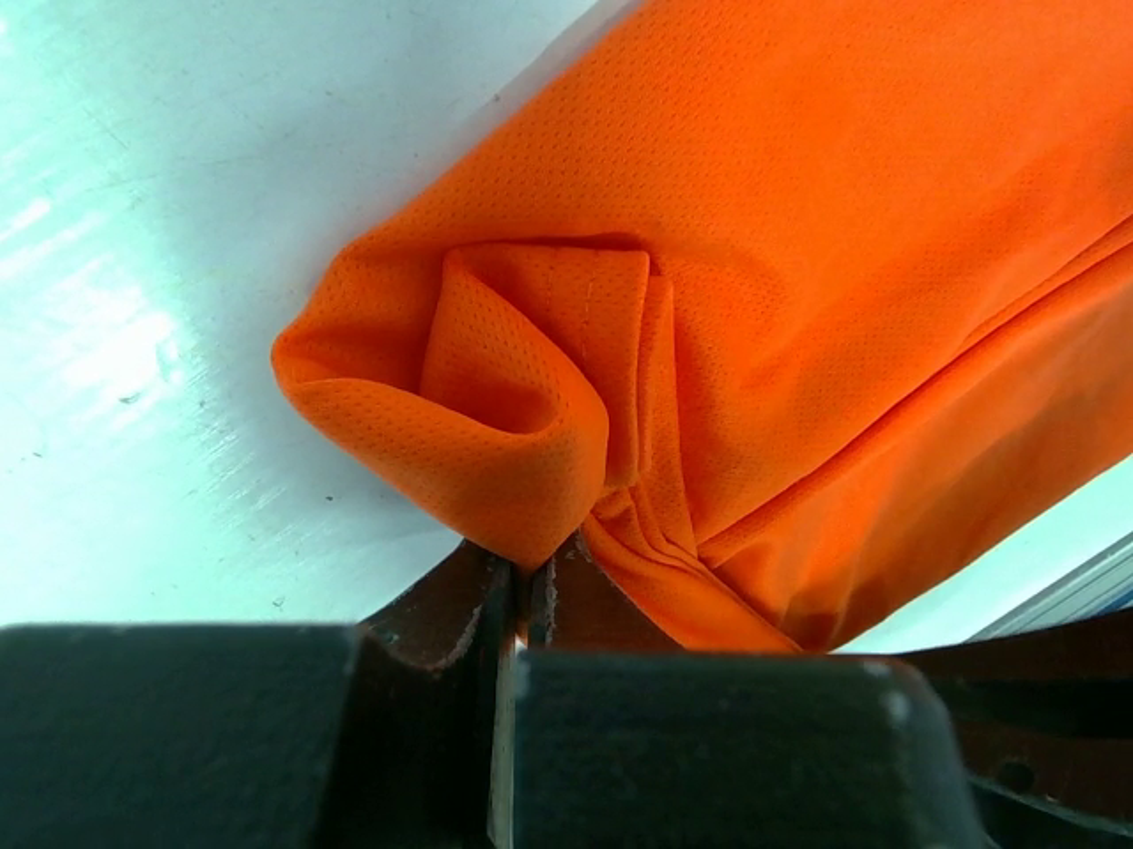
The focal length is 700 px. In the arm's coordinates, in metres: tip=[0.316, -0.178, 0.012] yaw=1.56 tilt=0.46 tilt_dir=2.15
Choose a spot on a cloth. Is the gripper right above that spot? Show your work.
Cloth: at (765, 310)
Spot straight below the gripper: (530, 500)
Gap right in the image ≈ 0.052 m
Gap up in the image ≈ 0.038 m
Image right, in the arm's axes = (cos(yaw), sin(yaw)) = (cos(1.56), sin(1.56)) = (0.011, 1.000)
Image up, in the arm's axes = (-sin(yaw), cos(yaw)) = (-1.000, 0.011)
Move = gap right × image right + gap up × image up = 0.052 × (0.011, 1.000) + 0.038 × (-1.000, 0.011) = (-0.037, 0.052) m
Target = tip + move = (0.316, -0.178) + (-0.037, 0.052) = (0.279, -0.126) m
Length of the move = √((-0.037)² + 0.052²) = 0.064 m
Lined up (within 0.02 m)? 0.064 ≥ 0.02, so no
